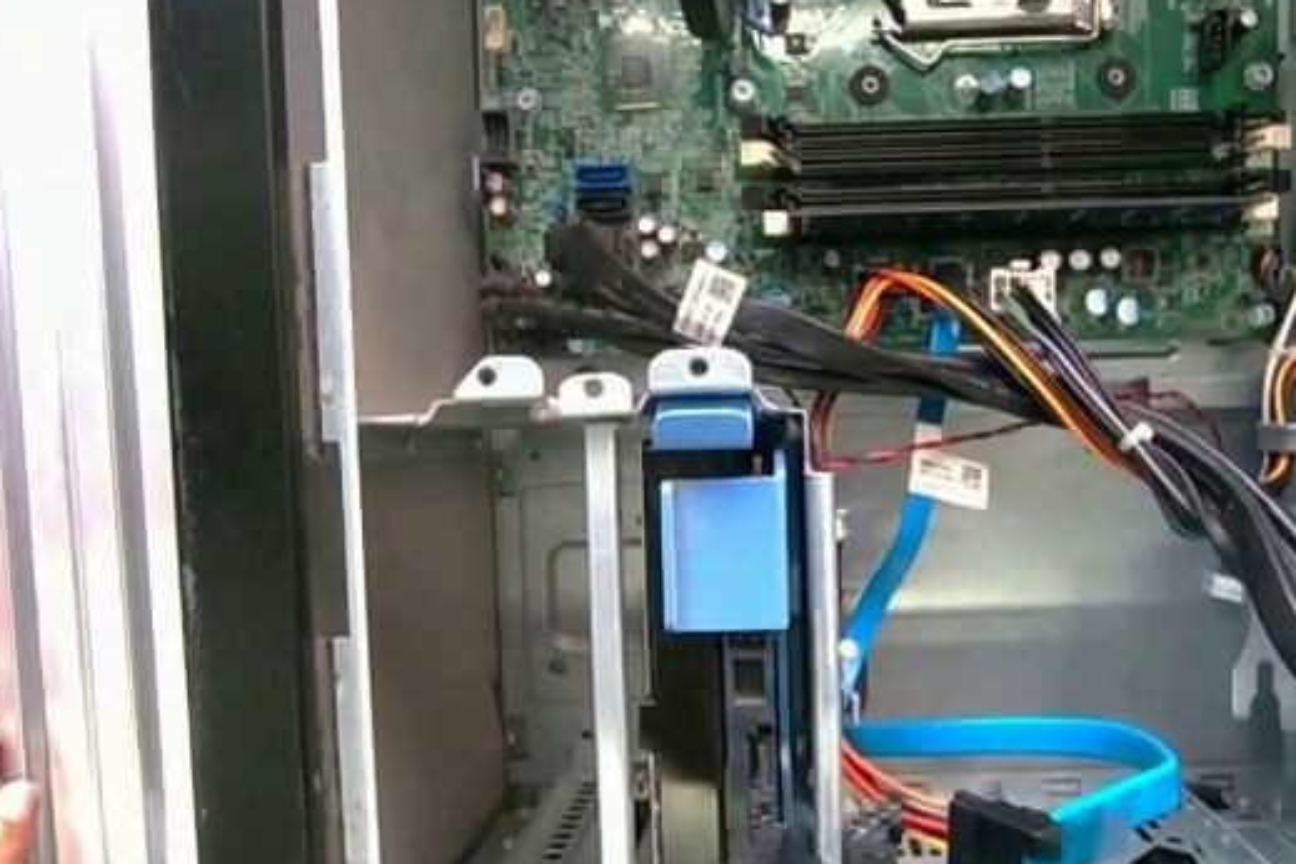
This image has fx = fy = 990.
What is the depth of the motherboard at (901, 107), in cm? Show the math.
Actual size ≈ 24.2 cm
Endpoints: (480, 107), (1277, 107)
Size in the image = 1277 - 480 = 797 px
Depth = focal length * actual size / size in the image = 990 * 24.2 / 797 = 30.1 cm
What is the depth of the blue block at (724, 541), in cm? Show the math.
Actual size ≈ 2.6 cm
Endpoints: (723, 479), (727, 631)
Size in the image = sqrt((727 - 723)^2 + (631 - 479)^2) = 152 px
Depth = focal length * actual size / size in the image = 990 * 2.6 / 152 = 16.9 cm
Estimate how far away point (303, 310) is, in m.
0.156
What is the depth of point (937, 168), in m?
0.295
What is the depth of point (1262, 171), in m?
0.286
